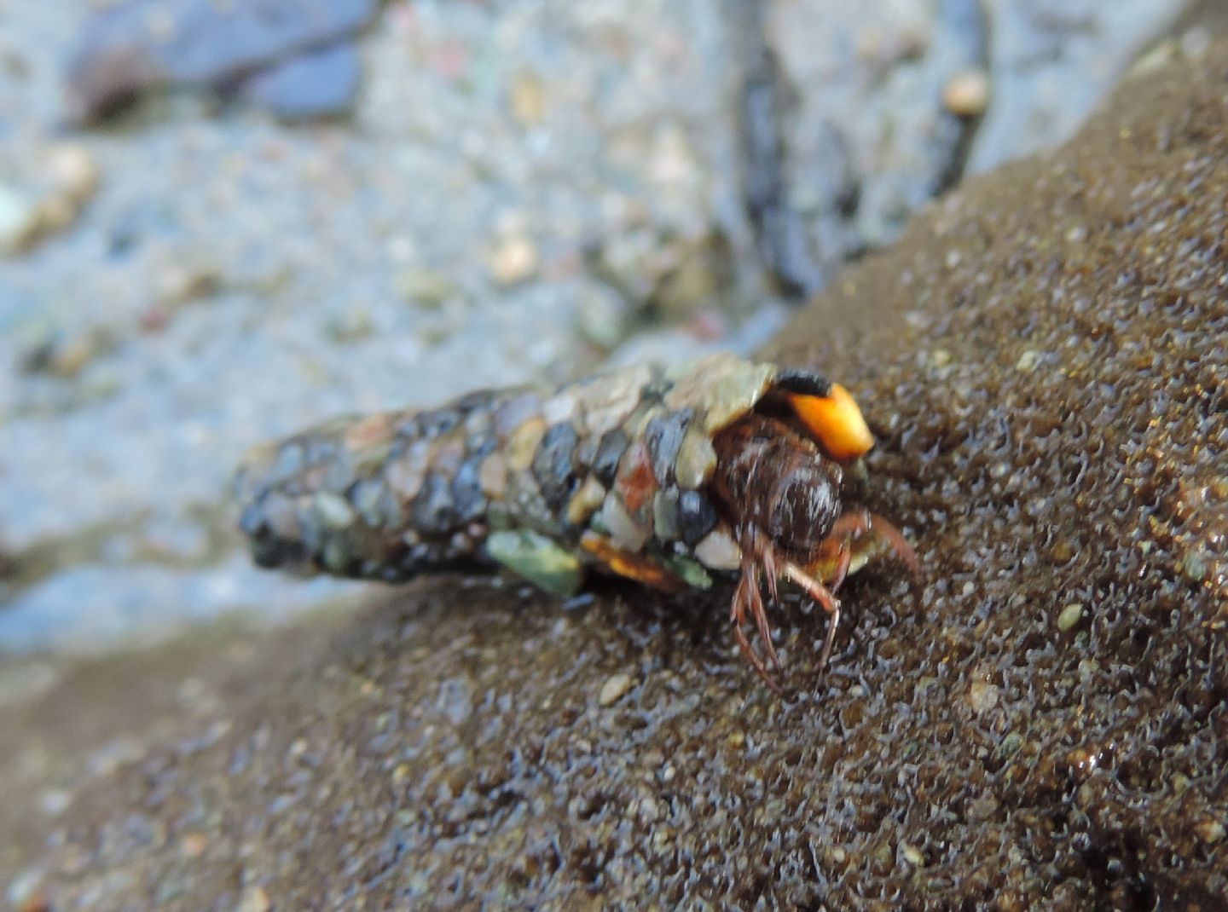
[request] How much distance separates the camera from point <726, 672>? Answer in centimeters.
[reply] 2.7 centimeters
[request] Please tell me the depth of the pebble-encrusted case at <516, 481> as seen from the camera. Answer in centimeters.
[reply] 2.8 centimeters
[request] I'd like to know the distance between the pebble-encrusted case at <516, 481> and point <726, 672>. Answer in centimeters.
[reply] 0.7 centimeters
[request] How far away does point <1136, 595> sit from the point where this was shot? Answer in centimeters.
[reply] 2.3 centimeters
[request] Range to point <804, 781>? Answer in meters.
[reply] 0.025 meters
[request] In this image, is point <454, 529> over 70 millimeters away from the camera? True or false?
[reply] false
